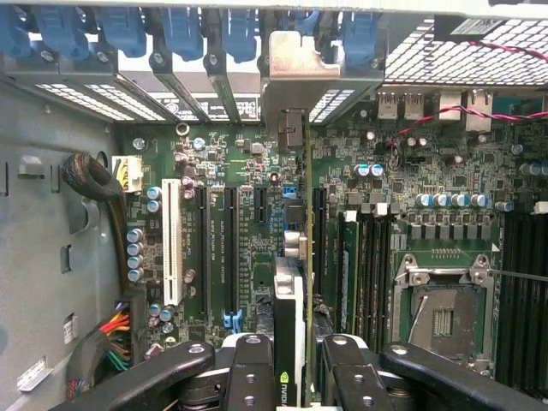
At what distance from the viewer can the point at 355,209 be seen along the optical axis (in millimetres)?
240

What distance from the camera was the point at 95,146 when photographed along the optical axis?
0.685ft

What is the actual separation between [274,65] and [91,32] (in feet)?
0.227

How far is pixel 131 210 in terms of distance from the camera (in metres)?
0.236

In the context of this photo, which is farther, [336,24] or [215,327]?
[215,327]

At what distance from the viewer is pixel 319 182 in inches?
9.48

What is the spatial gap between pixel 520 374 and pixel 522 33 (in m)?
0.246

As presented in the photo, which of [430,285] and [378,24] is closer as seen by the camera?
[378,24]

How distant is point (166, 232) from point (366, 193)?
0.142 m

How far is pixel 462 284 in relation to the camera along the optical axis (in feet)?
0.813

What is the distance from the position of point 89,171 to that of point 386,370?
171 mm

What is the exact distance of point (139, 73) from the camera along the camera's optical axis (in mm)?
130

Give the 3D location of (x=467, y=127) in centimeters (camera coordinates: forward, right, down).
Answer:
(21.0, 12.2, -5.2)

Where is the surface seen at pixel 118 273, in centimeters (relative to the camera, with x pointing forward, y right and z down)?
(24.0, -11.1, 4.6)

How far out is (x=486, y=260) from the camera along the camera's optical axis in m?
0.248

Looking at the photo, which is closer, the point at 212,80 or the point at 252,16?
the point at 252,16

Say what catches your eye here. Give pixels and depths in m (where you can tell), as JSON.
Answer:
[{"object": "CPU socket", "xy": [441, 312], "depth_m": 0.249}, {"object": "gpu", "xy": [290, 295]}]

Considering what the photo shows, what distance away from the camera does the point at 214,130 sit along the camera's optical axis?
23.5 centimetres
